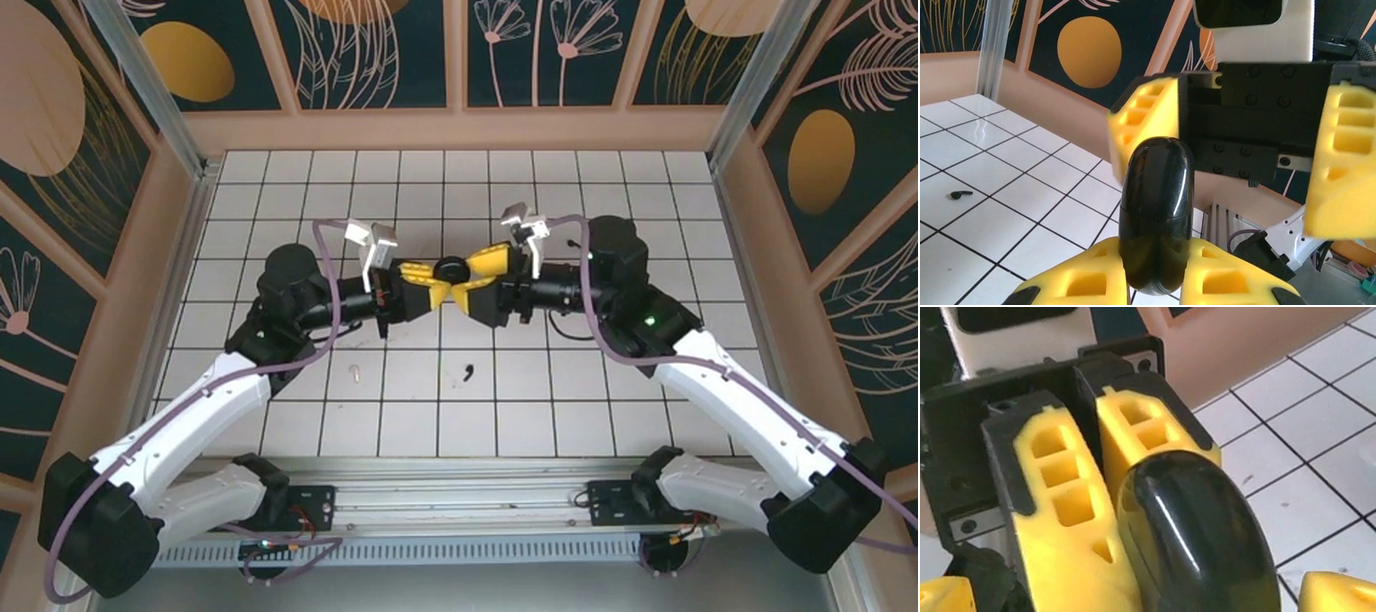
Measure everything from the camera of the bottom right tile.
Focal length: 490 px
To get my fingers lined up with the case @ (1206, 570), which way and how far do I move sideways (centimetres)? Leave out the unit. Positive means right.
1.3
